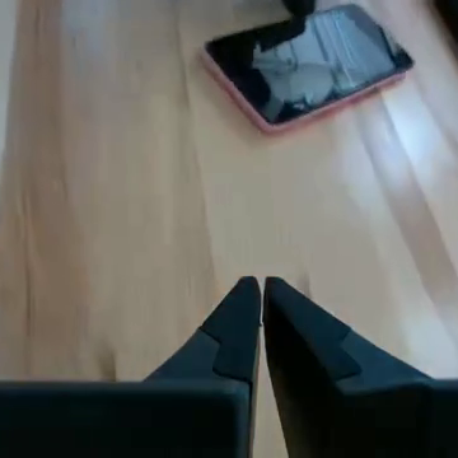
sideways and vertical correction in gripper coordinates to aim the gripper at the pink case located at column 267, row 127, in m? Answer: right 0.009 / up 0.026
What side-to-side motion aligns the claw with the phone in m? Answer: right 0.033
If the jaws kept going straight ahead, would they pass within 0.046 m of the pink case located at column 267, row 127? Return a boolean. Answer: true
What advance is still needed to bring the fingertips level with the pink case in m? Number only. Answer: 0.154
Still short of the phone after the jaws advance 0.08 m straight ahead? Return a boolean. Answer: true
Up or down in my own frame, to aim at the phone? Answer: up
